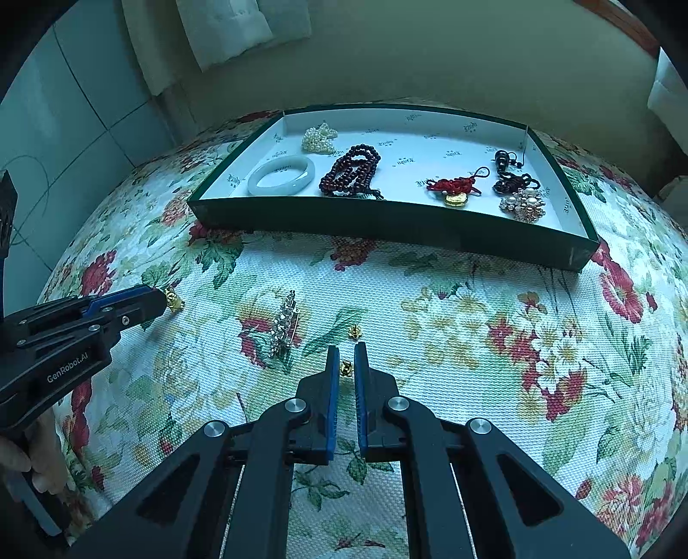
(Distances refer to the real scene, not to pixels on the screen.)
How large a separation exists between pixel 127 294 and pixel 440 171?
277mm

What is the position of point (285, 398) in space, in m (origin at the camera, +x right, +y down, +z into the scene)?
(-0.032, 0.058, 0.129)

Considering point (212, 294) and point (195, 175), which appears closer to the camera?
point (212, 294)

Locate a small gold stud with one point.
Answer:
(345, 368)

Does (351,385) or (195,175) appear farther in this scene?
(195,175)

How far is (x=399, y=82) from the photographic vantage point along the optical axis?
1.334 feet

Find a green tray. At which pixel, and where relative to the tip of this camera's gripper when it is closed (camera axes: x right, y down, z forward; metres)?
(387, 226), offset (0.025, -0.077, 0.039)

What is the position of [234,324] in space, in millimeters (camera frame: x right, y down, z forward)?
(-72, 24, 158)

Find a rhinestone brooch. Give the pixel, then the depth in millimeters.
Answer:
(284, 329), 140 millimeters

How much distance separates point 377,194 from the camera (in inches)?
7.73

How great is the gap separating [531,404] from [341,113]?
357 mm

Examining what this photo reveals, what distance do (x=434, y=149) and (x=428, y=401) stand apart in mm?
253

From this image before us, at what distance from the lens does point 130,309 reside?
0.12 meters

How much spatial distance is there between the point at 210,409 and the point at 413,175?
0.24m

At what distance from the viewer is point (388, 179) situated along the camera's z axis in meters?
0.22

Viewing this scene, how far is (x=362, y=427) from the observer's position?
0.07 m

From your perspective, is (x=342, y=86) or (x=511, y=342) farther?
(x=342, y=86)

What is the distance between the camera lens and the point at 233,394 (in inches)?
5.19

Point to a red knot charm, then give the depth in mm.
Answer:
(456, 187), 192 mm

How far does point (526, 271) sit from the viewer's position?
6.03 inches

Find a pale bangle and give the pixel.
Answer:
(281, 176)

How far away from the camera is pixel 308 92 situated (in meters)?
0.45

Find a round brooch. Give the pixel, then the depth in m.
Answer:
[523, 204], 0.168 m
